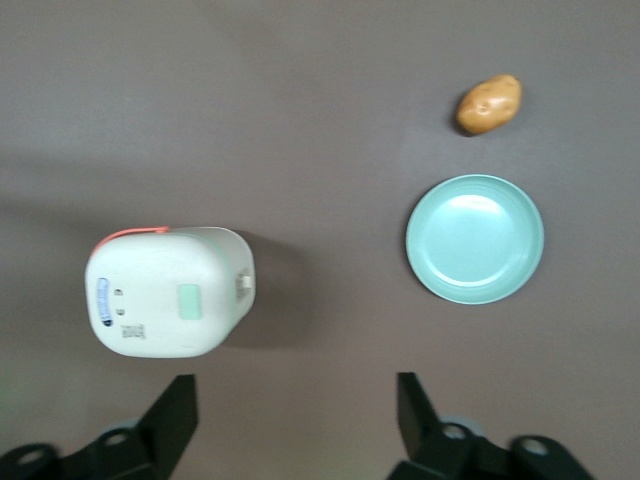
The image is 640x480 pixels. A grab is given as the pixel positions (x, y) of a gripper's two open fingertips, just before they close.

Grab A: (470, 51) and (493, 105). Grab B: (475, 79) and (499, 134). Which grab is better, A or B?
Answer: B

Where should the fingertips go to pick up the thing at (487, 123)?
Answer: [[475, 79], [498, 135]]

